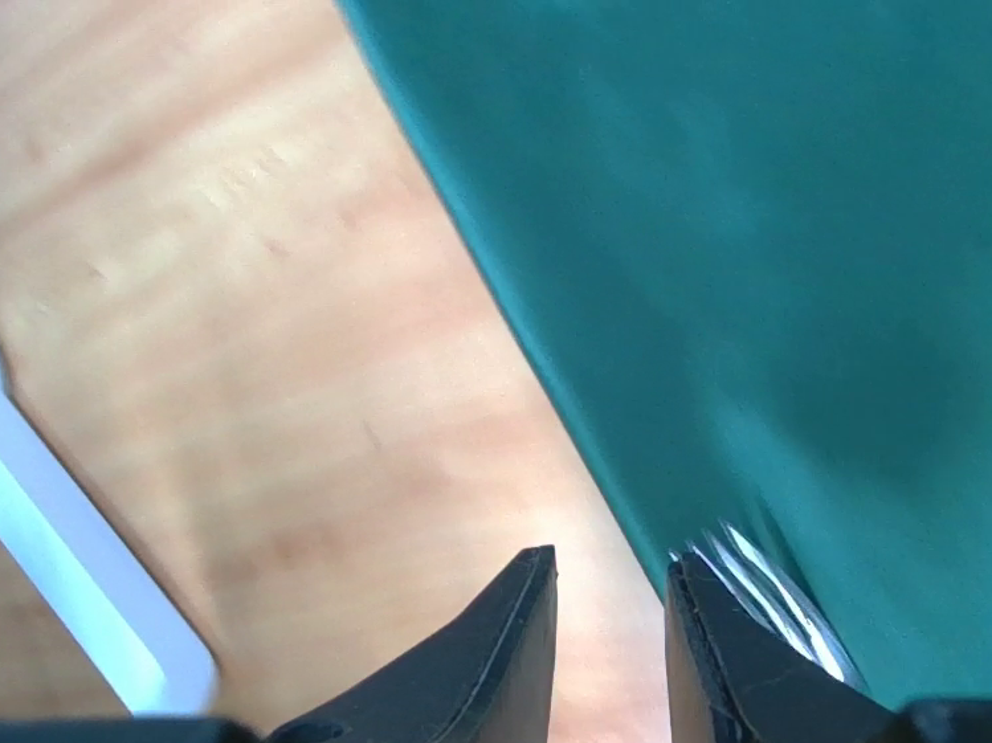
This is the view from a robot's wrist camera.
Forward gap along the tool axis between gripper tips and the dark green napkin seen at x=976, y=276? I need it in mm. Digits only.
68

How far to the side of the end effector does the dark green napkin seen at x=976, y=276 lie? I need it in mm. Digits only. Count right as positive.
+79

